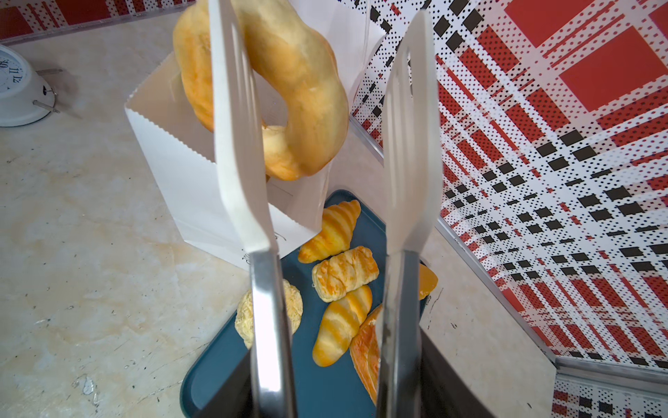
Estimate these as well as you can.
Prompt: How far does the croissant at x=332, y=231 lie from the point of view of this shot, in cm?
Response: Estimated at 38.2 cm.

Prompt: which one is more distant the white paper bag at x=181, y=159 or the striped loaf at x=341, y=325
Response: That would be the striped loaf.

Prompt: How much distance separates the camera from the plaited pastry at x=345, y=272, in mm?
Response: It's roughly 366 mm from the lens.

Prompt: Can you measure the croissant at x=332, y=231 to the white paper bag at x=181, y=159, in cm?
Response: Straight line: 26.8 cm.

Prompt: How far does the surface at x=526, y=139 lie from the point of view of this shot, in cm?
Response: 39.8 cm or so.

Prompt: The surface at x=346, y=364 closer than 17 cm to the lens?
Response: No

